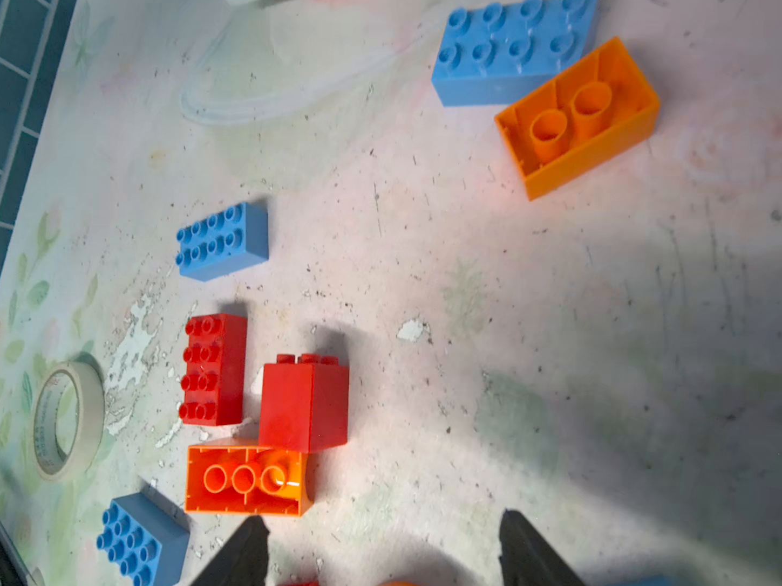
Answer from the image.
To crop this photo so the small blue brick near <144, 542> stays in but the red cube near <306, 384> is cut off, which side should I trim from, left or right? right
If the wrist camera were aimed at the small blue brick near <144, 542>, which way should it pan to aim at the big blue brick near <511, 45>, right or left? right
Sweeping your gaze from the left side of the picture, which of the red cube near <306, 384> or the big blue brick near <511, 45> would you notice later? the big blue brick
